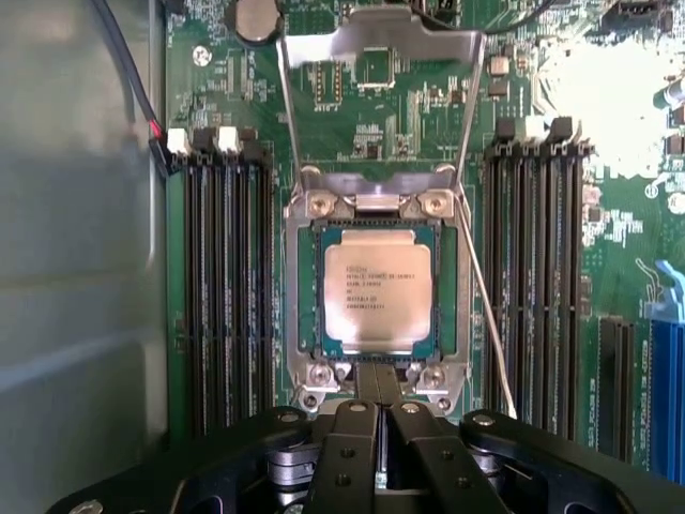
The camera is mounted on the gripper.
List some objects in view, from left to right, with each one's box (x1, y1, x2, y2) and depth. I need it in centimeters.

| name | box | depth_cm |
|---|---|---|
| green motherboard | [166, 0, 685, 468] | 17.7 |
| black memory slot | [182, 172, 198, 435] | 17.7 |
| black memory slot | [186, 167, 206, 437] | 18.2 |
| black memory slot | [209, 166, 229, 428] | 17.9 |
| black memory slot | [228, 165, 250, 423] | 18.3 |
| black memory slot | [255, 167, 273, 411] | 18.2 |
| metal CPU socket bracket | [277, 5, 486, 413] | 16.9 |
| black memory slot | [483, 156, 507, 410] | 17.1 |
| black expansion slot | [484, 118, 593, 438] | 17.0 |
| black memory slot | [504, 157, 524, 417] | 17.1 |
| black memory slot | [516, 156, 534, 420] | 17.0 |
| black memory slot | [531, 157, 549, 428] | 16.9 |
| black memory slot | [541, 158, 559, 430] | 17.2 |
| black memory slot | [557, 154, 580, 438] | 17.0 |
| black expansion slot | [597, 317, 635, 463] | 16.5 |
| blue expansion slot | [645, 261, 685, 485] | 16.2 |

